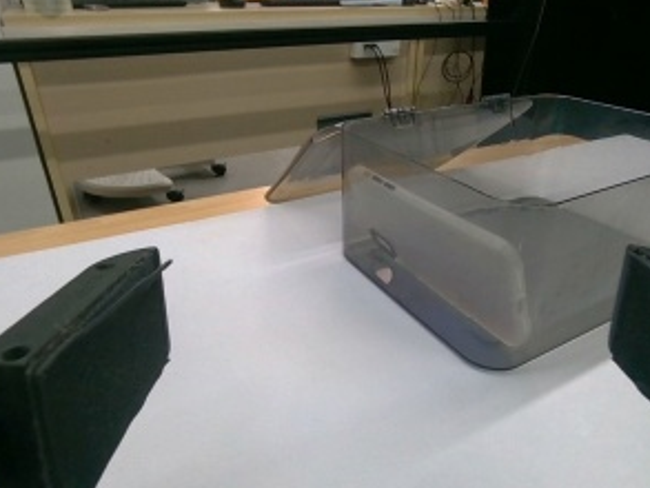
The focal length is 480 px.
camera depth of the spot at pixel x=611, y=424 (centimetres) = 22
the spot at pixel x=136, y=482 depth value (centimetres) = 20
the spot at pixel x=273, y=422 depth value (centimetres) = 23
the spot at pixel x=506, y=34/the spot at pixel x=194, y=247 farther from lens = spot at pixel x=506, y=34
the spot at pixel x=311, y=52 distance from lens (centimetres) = 143
